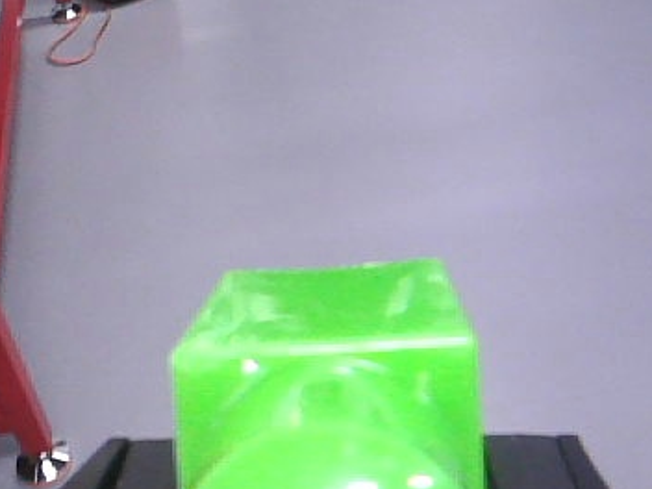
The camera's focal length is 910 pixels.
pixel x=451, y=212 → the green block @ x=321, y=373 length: 168.5 cm
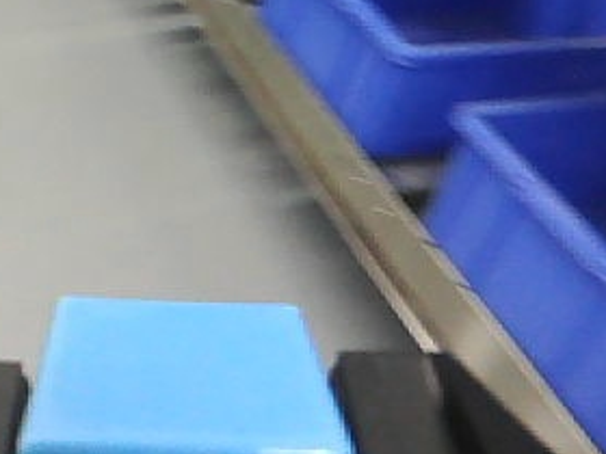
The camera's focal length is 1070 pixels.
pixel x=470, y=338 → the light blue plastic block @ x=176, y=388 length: 97.3 cm
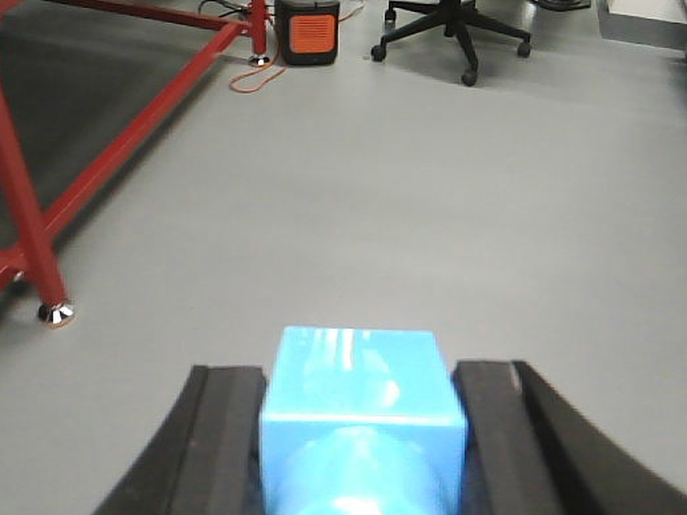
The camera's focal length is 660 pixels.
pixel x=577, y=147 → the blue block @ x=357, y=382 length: 229.6 cm
